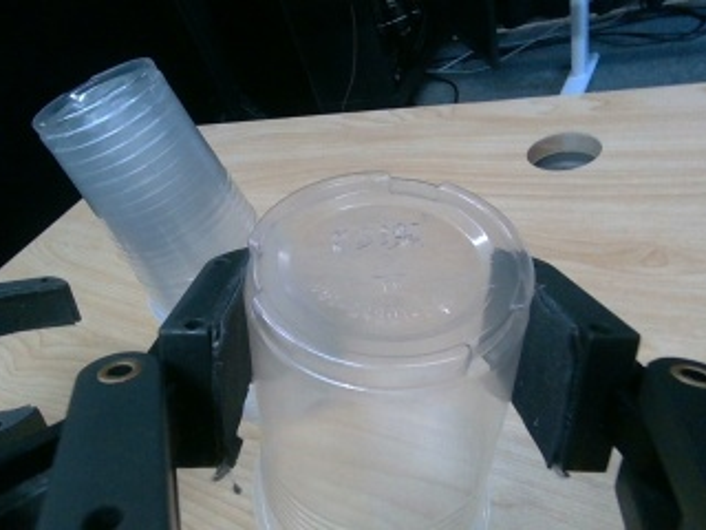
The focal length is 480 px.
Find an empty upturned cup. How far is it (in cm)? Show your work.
Location: (389, 332)
Edge pixels: (252, 351), (519, 351)
Size in pixels = 519 - 252 = 267 px
Physical size ≈ 4.6 cm
Distance from the camera = focal length · physical size / size in pixels = 480 · 4.6 / 267 = 8.3 cm
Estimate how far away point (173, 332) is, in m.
0.071
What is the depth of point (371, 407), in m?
0.076
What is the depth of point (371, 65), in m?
1.557
